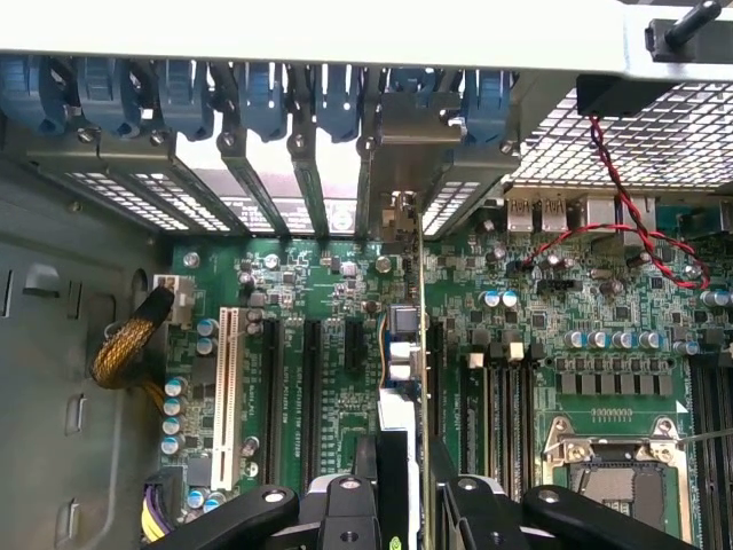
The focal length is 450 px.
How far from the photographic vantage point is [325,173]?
5.82 inches

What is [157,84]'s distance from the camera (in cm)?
12.1

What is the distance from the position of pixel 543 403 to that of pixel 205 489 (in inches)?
6.89

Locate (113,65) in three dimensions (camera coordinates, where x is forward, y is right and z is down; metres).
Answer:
(0.113, -0.064, -0.054)

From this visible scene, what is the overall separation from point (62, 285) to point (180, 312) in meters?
0.06

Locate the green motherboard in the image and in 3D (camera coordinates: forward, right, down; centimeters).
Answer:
[573, 334], at (23.4, 10.8, 2.8)

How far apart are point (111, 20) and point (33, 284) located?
94 mm

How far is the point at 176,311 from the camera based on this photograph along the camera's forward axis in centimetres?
21.5

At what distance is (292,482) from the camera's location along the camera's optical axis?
0.22 metres

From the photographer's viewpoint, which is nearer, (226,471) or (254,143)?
(254,143)

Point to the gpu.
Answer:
(403, 343)

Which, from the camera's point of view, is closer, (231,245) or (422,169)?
(422,169)

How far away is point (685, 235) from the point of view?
9.68 inches

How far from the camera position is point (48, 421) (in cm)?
15.2

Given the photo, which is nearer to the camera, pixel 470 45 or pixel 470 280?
pixel 470 45

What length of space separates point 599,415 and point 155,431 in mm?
227

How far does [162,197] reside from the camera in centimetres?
16.9

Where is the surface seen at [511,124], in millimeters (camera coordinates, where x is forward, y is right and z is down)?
(132, 43, -46)

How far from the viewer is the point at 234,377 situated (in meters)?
0.22
